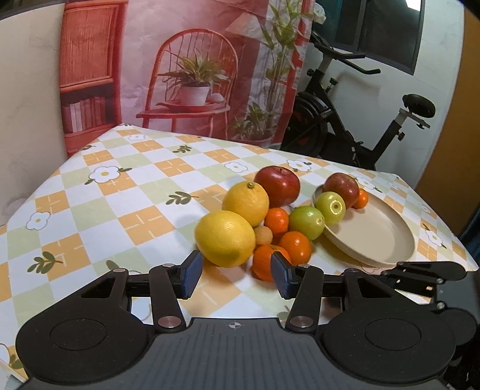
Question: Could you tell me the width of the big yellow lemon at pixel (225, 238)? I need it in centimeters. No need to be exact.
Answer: That'd be about 6 cm.

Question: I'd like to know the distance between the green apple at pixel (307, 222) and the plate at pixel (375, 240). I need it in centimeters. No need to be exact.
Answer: Best guess: 15 cm.

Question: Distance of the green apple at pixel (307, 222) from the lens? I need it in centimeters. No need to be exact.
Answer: Depth: 26 cm.

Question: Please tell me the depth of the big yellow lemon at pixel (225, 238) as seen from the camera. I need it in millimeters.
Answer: 202 mm from the camera.

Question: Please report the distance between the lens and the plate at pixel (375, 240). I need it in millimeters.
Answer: Close to 301 mm.

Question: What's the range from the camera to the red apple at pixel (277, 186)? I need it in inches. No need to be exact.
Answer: Depth: 12 in.

